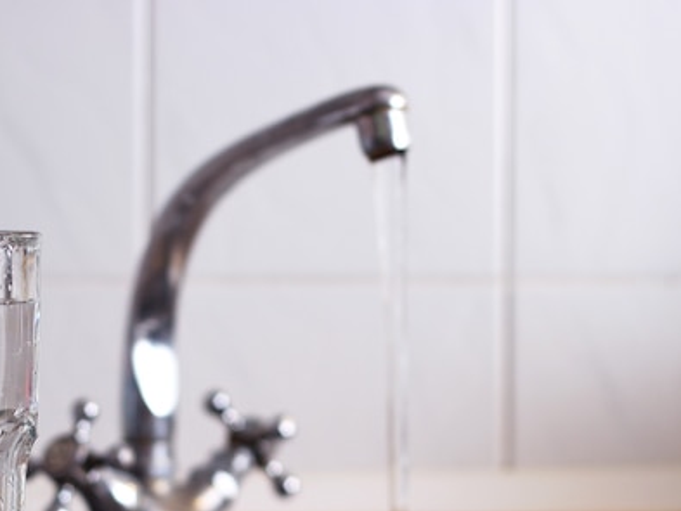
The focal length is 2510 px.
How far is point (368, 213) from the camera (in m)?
1.25
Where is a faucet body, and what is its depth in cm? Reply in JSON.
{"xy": [155, 364], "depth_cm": 108.2}
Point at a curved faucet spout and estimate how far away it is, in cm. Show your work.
Position in the image: (179, 243)
Endpoints: (123, 426), (373, 87)
Apparent span = √((373 - 123)² + (426 - 87)²) = 421 px
True span ≈ 18.2 cm
Depth = focal length · true span / apparent span = 2510 · 18.2 / 421 = 108.5 cm
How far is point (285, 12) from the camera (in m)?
1.25
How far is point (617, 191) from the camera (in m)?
1.26
